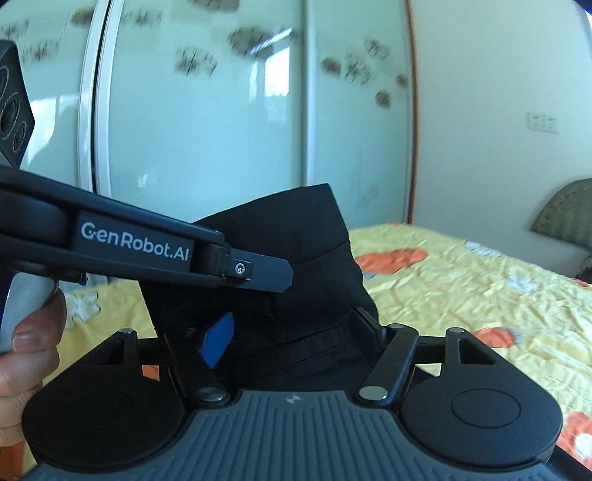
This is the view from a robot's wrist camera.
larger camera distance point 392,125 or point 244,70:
Point 392,125
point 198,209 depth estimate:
86.5 centimeters
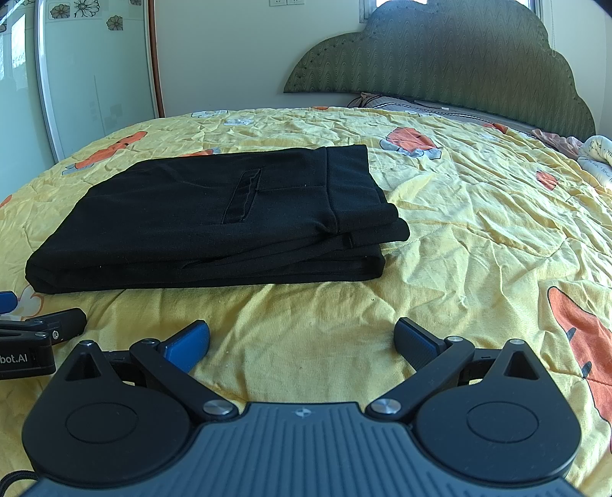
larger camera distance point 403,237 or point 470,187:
Point 470,187
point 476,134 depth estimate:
53.0 centimeters
